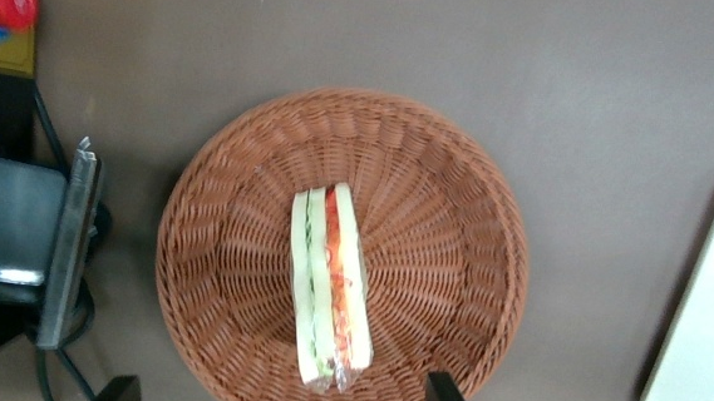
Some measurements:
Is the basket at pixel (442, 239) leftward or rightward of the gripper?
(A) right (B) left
A
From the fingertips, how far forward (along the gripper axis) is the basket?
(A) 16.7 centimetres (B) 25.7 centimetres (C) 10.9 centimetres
B
